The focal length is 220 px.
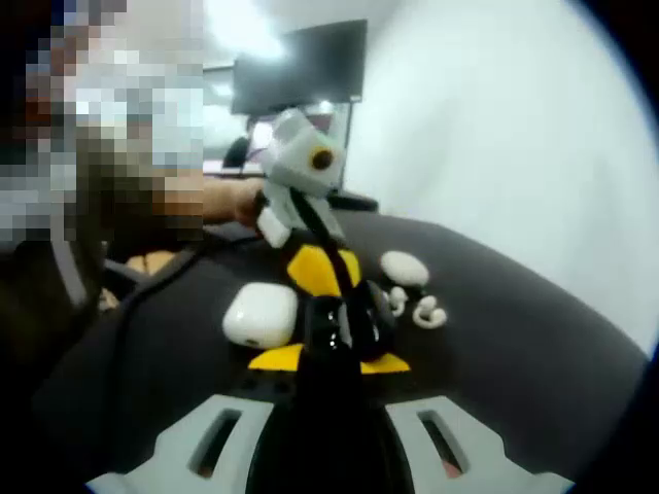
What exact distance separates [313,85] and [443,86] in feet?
1.781

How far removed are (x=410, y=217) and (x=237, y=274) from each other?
95.5cm

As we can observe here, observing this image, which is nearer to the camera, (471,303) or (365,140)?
(471,303)

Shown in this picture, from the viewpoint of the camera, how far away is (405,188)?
1.047 m

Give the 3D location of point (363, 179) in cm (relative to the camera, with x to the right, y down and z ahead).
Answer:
(25.4, -52.5, 160.3)

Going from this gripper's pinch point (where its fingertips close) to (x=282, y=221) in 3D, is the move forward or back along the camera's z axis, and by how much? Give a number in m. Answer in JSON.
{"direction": "forward", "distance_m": 0.041}

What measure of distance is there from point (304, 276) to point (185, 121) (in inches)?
109.63

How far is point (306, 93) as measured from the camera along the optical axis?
24.83 inches

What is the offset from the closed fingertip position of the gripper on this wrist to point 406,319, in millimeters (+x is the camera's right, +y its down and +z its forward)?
(52, 5, 41)

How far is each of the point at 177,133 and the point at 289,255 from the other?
8.965ft

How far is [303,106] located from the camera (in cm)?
68.9

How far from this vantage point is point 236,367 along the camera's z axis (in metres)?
0.101

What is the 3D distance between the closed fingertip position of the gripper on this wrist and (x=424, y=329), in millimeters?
71

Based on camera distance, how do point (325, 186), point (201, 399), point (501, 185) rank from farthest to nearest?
point (501, 185), point (325, 186), point (201, 399)

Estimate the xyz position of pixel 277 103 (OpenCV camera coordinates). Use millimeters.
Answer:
(-208, -564, 696)

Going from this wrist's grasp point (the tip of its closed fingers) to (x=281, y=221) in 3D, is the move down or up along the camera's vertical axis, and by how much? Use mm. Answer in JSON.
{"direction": "up", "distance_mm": 76}

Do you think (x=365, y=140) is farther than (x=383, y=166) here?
Yes

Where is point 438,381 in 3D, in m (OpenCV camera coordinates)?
(0.065, 0.081, 0.103)

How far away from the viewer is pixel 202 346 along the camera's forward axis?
109mm

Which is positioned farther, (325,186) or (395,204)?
(395,204)

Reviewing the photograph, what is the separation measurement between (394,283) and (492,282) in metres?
0.179

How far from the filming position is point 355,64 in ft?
1.690

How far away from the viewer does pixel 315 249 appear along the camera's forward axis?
0.164 meters

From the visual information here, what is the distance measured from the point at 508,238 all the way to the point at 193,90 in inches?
122.65

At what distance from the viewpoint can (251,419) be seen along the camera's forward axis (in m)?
0.047

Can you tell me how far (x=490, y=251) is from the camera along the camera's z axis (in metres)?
0.473

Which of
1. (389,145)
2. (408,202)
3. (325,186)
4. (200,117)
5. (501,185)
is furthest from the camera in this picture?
(200,117)
